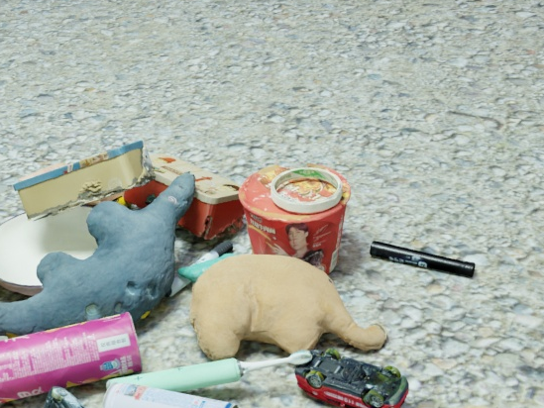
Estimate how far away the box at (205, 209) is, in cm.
125.4
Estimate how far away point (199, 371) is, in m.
0.959
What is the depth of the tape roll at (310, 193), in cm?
109.6
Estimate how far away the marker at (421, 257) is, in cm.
114.6
